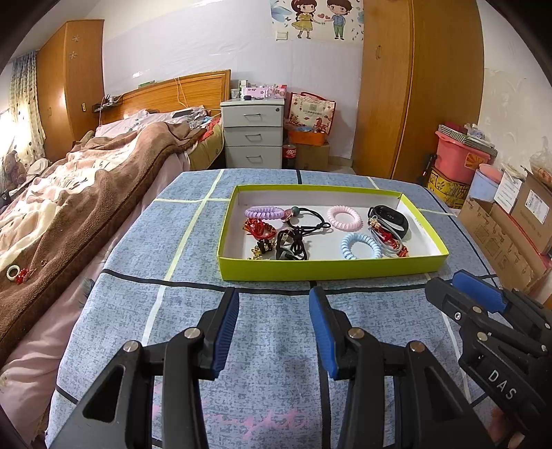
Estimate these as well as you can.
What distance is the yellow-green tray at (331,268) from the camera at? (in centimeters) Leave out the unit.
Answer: 19.9
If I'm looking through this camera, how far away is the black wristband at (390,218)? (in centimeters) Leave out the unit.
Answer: 29.1
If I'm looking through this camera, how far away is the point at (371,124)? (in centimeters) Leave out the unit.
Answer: 118.0
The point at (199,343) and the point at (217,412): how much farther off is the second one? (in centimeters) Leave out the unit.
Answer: 4.2
